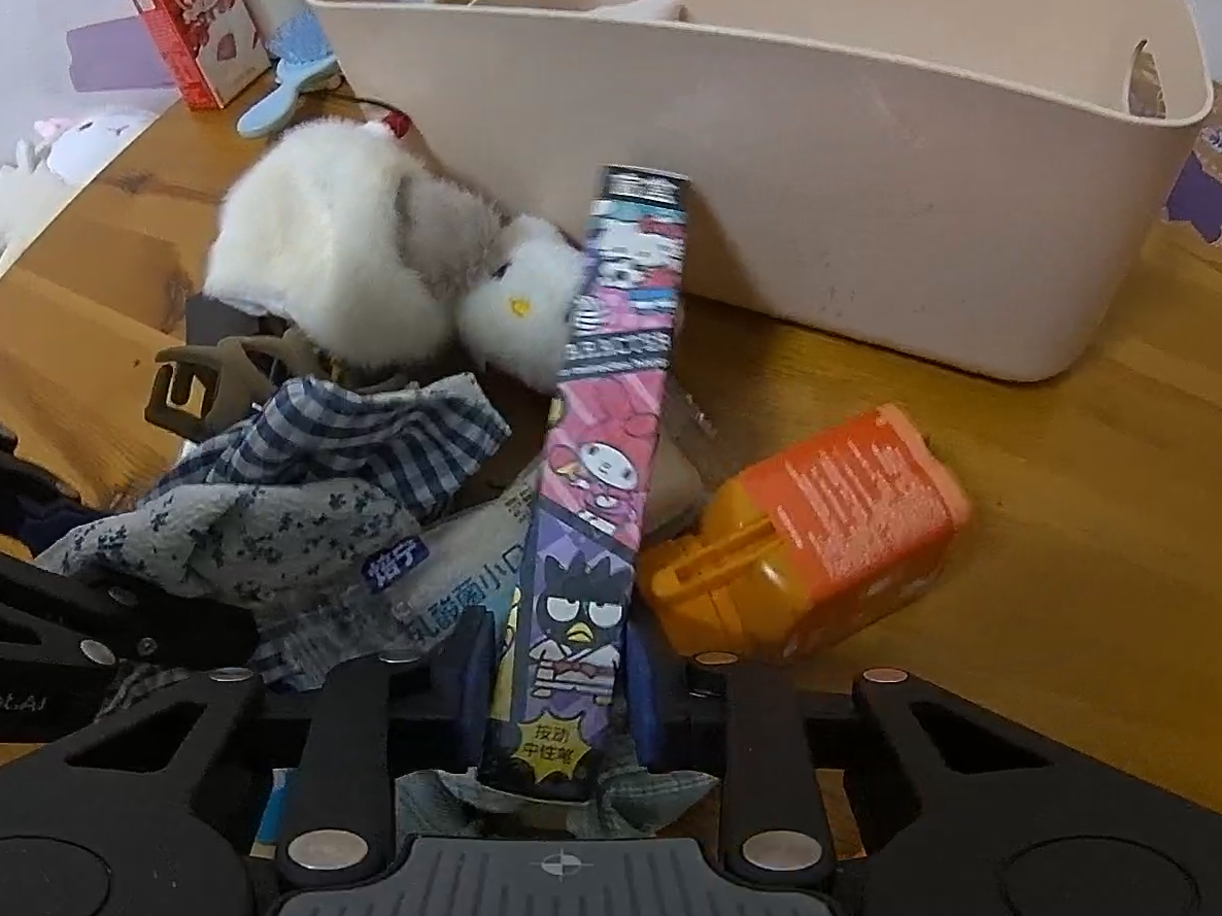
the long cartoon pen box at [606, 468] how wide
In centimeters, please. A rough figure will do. 2cm
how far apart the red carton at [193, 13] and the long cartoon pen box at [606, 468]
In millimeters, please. 428mm
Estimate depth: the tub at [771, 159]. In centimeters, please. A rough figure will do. 18cm
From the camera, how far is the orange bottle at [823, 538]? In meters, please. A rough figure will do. 0.16m
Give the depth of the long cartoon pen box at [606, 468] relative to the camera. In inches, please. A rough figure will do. 5in
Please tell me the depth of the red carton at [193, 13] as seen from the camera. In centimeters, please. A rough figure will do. 37cm
